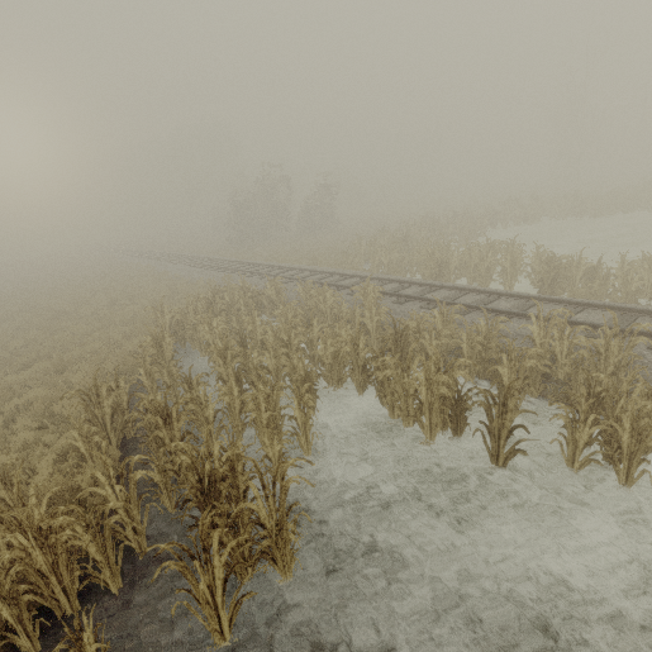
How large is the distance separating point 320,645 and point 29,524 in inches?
151

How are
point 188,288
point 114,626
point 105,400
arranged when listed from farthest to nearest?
1. point 188,288
2. point 105,400
3. point 114,626

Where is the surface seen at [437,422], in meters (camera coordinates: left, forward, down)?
(-2.21, 8.15, 1.93)

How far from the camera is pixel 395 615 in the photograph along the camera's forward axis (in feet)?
16.2

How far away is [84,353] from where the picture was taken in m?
14.4

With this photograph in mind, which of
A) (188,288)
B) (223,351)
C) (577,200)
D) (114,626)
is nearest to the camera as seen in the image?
(114,626)

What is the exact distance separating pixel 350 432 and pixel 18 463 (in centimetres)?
701

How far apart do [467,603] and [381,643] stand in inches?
47.2

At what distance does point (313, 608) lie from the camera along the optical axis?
512 centimetres

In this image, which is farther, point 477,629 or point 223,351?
point 223,351

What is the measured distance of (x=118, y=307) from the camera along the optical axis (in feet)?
68.1

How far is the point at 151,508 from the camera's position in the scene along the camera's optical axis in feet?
23.2

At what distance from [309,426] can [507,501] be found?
139 inches

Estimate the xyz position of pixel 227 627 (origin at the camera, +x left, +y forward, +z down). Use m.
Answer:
(1.18, 4.70, 3.58)

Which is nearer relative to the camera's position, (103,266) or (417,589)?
(417,589)

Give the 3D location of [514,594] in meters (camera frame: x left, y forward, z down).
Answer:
(-2.35, 5.09, 3.36)

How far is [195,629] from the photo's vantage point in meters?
4.97

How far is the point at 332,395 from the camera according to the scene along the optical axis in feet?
33.9

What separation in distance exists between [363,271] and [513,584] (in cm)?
1838

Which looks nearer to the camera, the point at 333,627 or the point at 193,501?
the point at 333,627

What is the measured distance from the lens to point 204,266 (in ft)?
92.8

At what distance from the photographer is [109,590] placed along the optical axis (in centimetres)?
558

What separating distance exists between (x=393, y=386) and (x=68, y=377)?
10.7 meters
